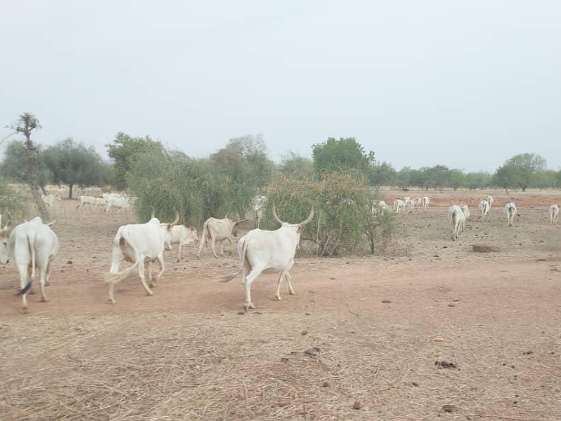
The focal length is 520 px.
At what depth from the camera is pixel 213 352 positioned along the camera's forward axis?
581 cm

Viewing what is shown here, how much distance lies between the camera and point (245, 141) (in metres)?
26.0

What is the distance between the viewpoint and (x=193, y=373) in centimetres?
522

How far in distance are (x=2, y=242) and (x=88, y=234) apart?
1264 centimetres

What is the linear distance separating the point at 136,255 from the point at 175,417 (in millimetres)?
5399

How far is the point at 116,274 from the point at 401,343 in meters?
4.93

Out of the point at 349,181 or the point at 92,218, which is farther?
the point at 92,218

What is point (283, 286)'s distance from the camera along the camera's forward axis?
9865 millimetres

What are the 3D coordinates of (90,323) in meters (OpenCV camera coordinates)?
(-2.60, 1.56, 7.15)

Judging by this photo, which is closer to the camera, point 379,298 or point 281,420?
point 281,420

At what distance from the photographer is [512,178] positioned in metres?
57.4

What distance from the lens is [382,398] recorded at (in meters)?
4.67

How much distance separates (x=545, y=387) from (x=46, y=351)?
17.6ft

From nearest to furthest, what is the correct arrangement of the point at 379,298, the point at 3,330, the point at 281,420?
the point at 281,420
the point at 3,330
the point at 379,298

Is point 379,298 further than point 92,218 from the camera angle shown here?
No

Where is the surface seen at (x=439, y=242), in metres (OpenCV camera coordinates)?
(5.75, 1.17, 18.55)

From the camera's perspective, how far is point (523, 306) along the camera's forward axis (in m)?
8.02

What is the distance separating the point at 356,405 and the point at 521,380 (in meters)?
1.87

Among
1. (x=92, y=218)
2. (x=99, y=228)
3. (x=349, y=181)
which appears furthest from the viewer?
(x=92, y=218)

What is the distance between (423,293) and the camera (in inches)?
352

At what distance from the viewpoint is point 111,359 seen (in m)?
5.62

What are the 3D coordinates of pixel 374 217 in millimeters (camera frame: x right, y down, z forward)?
(2824, 216, 15513)

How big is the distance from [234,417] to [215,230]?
1080 centimetres
